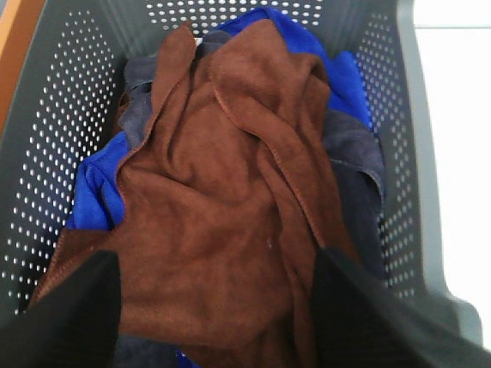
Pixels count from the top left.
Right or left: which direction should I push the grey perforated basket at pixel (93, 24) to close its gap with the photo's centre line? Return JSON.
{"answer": "right"}
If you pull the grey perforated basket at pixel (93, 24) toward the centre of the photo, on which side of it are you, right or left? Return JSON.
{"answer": "right"}
